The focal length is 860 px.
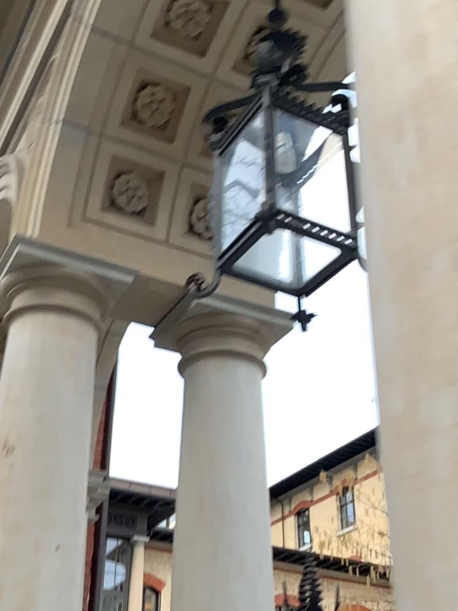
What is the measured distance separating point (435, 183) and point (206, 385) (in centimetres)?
237

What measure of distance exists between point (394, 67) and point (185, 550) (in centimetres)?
224

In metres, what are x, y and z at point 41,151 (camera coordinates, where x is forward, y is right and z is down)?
(3.43, -0.76, -0.62)

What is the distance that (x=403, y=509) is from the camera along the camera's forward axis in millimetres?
885

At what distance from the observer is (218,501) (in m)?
3.07

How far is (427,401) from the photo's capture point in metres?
0.89

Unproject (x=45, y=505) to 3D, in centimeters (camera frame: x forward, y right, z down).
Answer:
(274, -59, 65)

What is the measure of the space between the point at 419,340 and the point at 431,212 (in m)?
0.16

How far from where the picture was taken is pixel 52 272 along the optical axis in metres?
3.20

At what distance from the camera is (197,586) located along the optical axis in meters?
2.93

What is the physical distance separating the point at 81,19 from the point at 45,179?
2.12 feet

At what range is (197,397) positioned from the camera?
330cm

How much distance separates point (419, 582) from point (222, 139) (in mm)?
2089

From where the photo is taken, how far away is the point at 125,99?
3462 mm

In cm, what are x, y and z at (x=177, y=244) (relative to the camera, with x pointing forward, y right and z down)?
(351, -21, -25)

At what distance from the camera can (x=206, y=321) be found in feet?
11.3

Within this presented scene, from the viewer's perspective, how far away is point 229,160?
8.92 ft

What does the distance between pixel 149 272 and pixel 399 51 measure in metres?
2.30
